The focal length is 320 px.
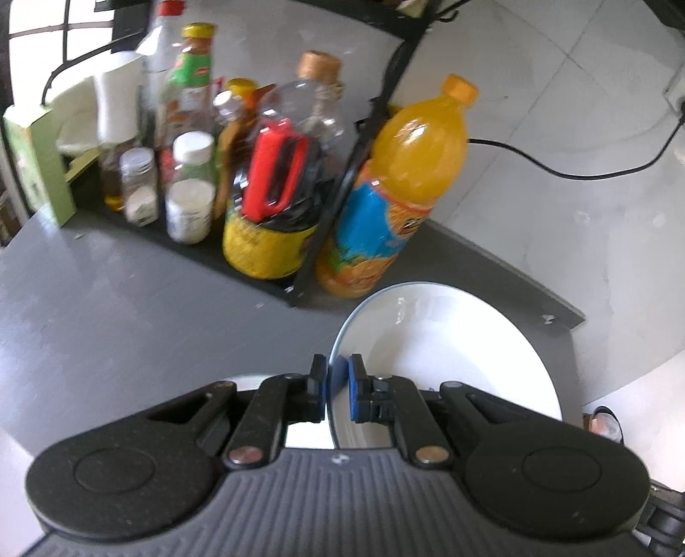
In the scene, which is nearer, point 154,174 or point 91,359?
point 91,359

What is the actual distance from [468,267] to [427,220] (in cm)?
12.0

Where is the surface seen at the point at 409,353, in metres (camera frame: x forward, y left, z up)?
(0.193, -0.043, -0.044)

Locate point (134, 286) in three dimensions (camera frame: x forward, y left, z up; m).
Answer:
(0.320, 0.244, -0.004)

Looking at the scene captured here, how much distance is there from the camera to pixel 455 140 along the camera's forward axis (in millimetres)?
239

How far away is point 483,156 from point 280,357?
38.1 cm

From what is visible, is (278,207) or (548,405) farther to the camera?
(278,207)

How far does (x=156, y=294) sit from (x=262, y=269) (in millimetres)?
132

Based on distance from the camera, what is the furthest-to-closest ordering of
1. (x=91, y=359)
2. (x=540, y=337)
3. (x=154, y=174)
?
(x=540, y=337) > (x=154, y=174) > (x=91, y=359)

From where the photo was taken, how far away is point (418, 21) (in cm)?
15.6

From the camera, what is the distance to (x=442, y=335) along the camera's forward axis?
0.20 meters

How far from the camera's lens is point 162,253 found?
0.36 m

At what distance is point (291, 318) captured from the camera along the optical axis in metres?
0.38

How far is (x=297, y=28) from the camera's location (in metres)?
0.30

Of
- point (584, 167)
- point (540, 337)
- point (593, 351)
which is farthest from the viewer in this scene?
point (593, 351)

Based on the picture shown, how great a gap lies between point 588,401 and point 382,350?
1208mm

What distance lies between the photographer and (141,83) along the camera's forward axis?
0.25 metres

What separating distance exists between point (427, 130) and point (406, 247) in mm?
291

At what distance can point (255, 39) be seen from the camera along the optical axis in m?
0.32

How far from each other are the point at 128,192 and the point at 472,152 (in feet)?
1.50

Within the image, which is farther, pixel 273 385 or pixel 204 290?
pixel 204 290

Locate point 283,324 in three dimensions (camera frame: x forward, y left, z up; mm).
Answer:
(367, 66, -48)

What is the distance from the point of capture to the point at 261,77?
362mm
